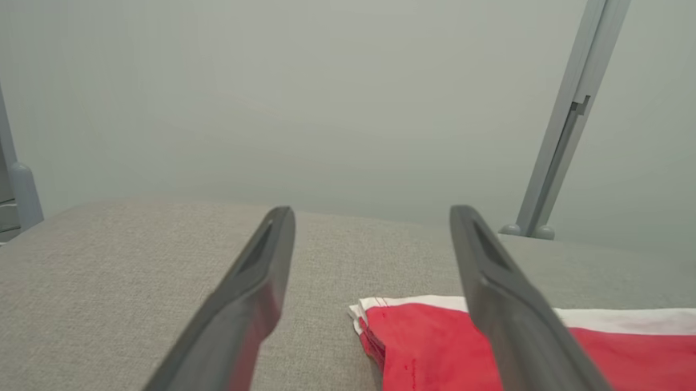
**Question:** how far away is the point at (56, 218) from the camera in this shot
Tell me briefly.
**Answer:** Around 43.5 centimetres.

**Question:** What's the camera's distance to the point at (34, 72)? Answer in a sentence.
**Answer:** Its depth is about 70.0 centimetres.

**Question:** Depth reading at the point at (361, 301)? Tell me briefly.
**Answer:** About 28.8 centimetres.

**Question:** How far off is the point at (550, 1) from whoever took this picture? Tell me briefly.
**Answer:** 58.0 centimetres or so.

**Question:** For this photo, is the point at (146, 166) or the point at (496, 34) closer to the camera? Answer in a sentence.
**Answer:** The point at (496, 34) is closer to the camera.

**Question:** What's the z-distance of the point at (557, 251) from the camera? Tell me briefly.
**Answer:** Depth: 42.6 centimetres.

